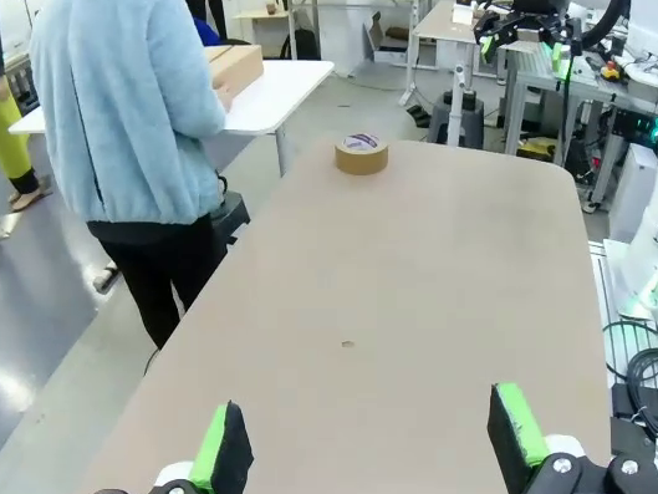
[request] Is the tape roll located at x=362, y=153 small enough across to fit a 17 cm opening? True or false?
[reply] true
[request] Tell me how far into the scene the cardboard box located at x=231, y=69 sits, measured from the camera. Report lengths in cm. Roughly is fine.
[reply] It's 124 cm away.
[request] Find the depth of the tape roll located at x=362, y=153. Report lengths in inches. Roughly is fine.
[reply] That's 34 in.
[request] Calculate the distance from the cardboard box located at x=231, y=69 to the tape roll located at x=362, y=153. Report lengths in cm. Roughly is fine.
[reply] Just about 65 cm.
